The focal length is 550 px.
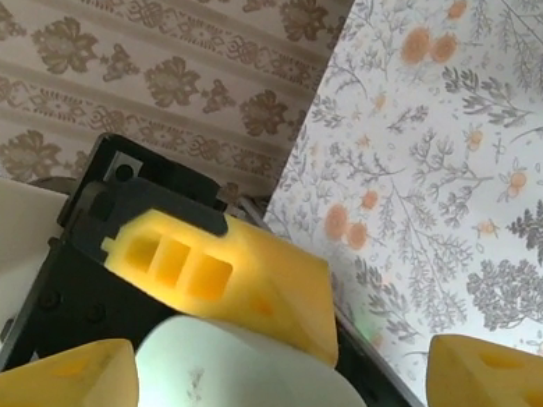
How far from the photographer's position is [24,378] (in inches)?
3.08

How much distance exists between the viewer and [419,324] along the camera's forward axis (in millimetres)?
470

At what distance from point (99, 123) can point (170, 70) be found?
0.362 ft

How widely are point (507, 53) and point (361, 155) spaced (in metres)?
0.188

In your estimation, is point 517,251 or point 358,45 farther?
point 358,45

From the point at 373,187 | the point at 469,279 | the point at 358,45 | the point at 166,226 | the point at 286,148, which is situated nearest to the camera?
the point at 166,226

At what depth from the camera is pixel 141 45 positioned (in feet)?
2.136

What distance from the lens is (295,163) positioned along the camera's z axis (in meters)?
0.691

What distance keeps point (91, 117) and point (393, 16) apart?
0.380 meters

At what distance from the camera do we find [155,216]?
0.143 m

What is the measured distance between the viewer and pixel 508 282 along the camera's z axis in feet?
1.330

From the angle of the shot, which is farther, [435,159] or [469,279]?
[435,159]

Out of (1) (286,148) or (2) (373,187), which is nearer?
(2) (373,187)

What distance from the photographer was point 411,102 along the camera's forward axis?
20.90 inches

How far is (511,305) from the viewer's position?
1.313ft

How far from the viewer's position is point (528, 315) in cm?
38.8

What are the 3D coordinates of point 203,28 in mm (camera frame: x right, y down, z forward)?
(-85, -221, 671)

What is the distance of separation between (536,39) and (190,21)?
40.7cm

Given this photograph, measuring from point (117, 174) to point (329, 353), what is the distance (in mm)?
94

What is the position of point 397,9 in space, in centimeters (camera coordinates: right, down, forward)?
(13.8, -21.2, 57.6)

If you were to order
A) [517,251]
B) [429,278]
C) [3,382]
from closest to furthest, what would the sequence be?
1. [3,382]
2. [517,251]
3. [429,278]

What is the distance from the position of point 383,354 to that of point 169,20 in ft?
1.479

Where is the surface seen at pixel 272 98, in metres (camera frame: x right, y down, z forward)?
(0.001, -0.146, 0.748)
